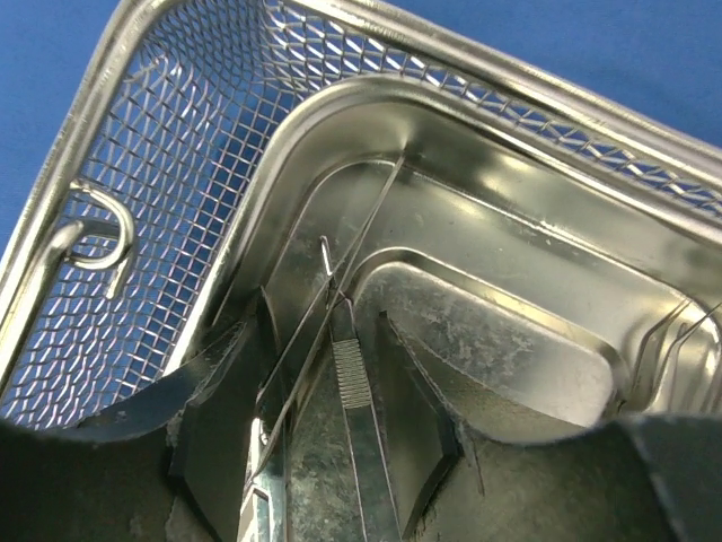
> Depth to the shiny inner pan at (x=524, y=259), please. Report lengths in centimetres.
15.7
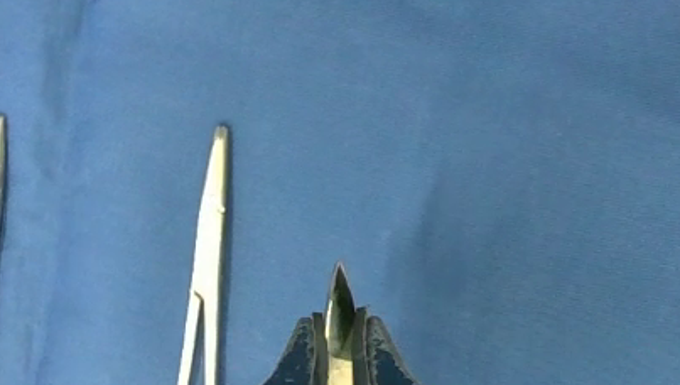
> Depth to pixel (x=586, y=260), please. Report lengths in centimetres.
17.7
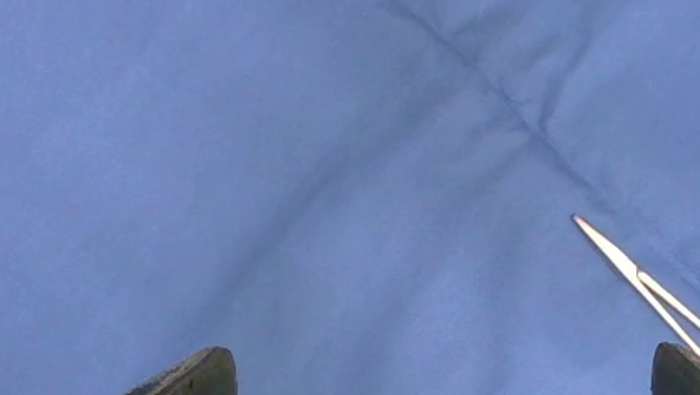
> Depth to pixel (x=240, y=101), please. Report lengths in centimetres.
31.3
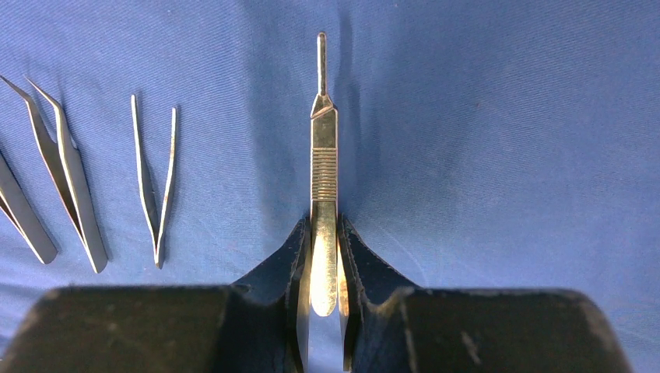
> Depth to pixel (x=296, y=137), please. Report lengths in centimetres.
12.2
